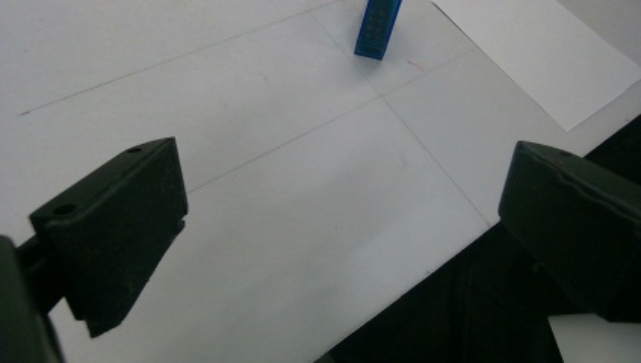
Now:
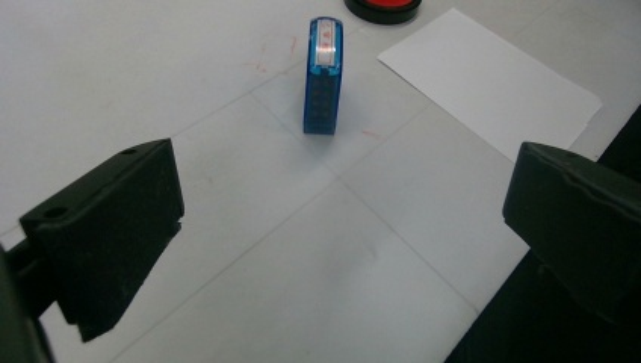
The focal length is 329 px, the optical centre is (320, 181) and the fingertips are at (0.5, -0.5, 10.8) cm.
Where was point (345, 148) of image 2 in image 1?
[390, 73]
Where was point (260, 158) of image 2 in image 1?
[312, 68]
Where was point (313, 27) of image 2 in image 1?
out of view
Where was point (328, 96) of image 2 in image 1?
[383, 23]
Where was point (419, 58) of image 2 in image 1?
[472, 7]
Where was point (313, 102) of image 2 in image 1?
[368, 26]
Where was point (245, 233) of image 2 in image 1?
[292, 126]
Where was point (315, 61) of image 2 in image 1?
out of view
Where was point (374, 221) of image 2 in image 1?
[408, 137]
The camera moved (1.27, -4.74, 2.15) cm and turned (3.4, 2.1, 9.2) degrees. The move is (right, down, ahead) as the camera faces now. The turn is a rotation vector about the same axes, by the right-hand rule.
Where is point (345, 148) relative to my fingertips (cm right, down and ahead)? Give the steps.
Same point in image 1: (390, 73)
Lens distortion: small
Without the rotation = (390, 73) rotated by (-3.4, -2.1, -9.2) degrees = (360, 86)
Disparity in y = 86 - 148 = -62 px
Pixels from centre = 86 - 181 = -95 px
Depth = (focal length × move down - pixels from centre × move ahead) / disparity = (329 × (-4.74) - (-95) × 2.15) / (-62) = (-1559.46 - (-204.25)) / (-62) = -1355.21 / (-62) = 21.9 cm
Right of the camera = (x - centre x) × depth / focal length = (345 - 320) × 21.9 / 329 = 1.7 cm
Down from the camera = (y - centre y) × depth / focal length = (148 - 181) × 21.9 / 329 = -2.2 cm
From the fingertips = (right, down, depth) - fingertips = (1.7, -2.2, 21.9) - (0.5, -0.5, 10.8) = (1.2, -1.7, 11.1) cm
Between the fingers? no
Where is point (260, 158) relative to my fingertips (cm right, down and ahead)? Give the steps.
Same point in image 1: (312, 68)
Lens distortion: small
Without the rotation = (312, 68) rotated by (-3.4, -2.1, -9.2) degrees = (284, 93)
Disparity in y = 93 - 158 = -65 px
Pixels from centre = 93 - 181 = -88 px
Depth = (focal length × move down - pixels from centre × move ahead) / disparity = (329 × (-4.74) - (-88) × 2.15) / (-65) = (-1559.46 - (-189.2)) / (-65) = -1370.26 / (-65) = 21.1 cm
Right of the camera = (x - centre x) × depth / focal length = (260 - 320) × 21.1 / 329 = -3.8 cm
Down from the camera = (y - centre y) × depth / focal length = (158 - 181) × 21.1 / 329 = -1.5 cm
From the fingertips = (right, down, depth) - fingertips = (-3.8, -1.5, 21.1) - (0.5, -0.5, 10.8) = (-4.3, -1.0, 10.3) cm
Between the fingers? no
